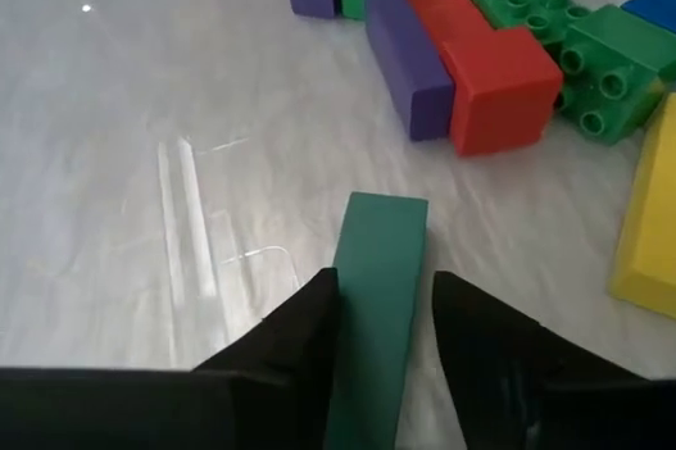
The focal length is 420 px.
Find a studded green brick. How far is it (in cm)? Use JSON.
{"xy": [622, 58], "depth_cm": 12.6}
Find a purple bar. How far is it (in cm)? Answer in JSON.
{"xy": [417, 78], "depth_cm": 14.1}
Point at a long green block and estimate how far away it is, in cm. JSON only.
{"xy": [380, 249], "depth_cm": 11.5}
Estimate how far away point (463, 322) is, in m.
0.082
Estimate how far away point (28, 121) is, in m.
0.187
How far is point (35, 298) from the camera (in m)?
0.135
